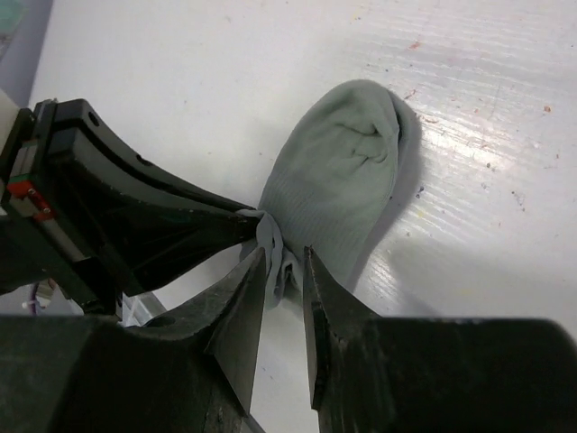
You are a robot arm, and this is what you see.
Operator: how far till the fingertips are even with the grey cloth at x=329, y=185
(Unit: cm) Number only.
Robot: 6.4
Operator: What left-right shift would put the TCP in line with the grey cloth at x=329, y=185? (Unit: cm) Number only. Use signs: + is right.
Robot: 2.4
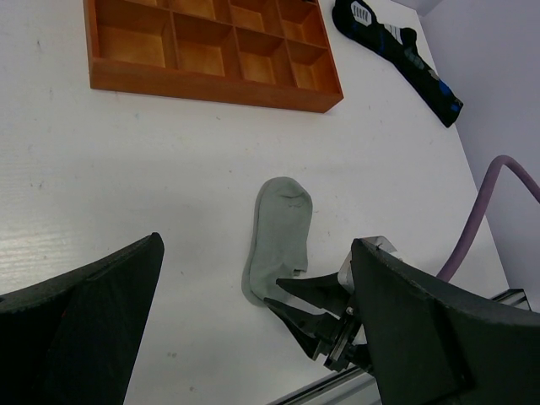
Operator: how far till the fingertips are even with the grey cloth at x=283, y=206
(Unit: cm) Number only.
Robot: 20.6
Operator: What left-right shift would put the TCP in line with the compartmented wooden tray at x=251, y=52? (Unit: cm) Number only. Positive means right.
Robot: -2.5
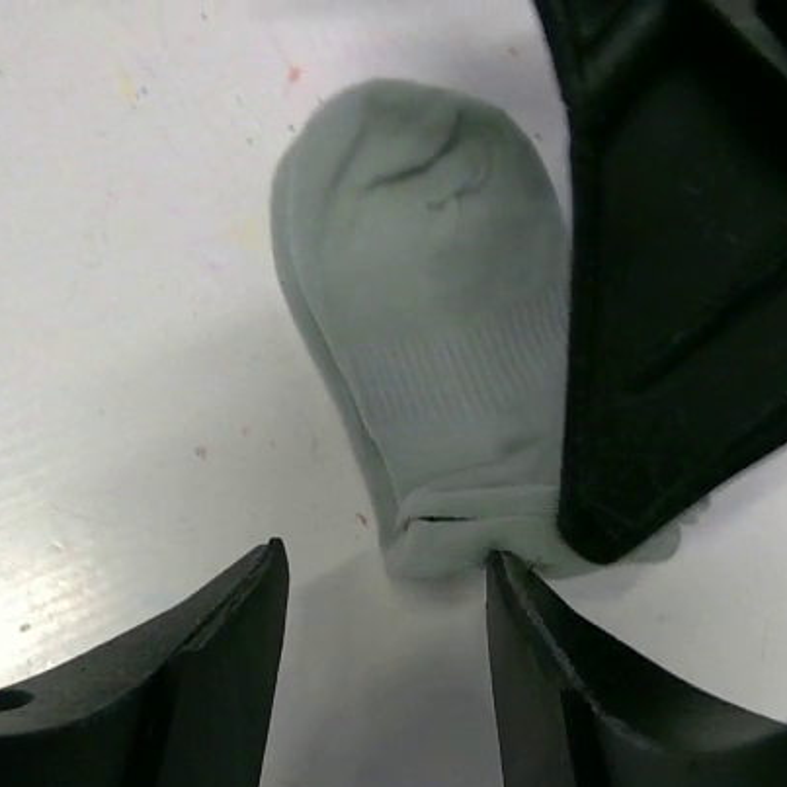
Operator: how far till the fingertips are even with the sock at x=420, y=235
(Unit: cm) Number only.
Robot: 10.6
Operator: What left-right shift would put the TCP in line with the sock at x=420, y=235? (Unit: cm) Number only. Positive means right.
Robot: 0.6
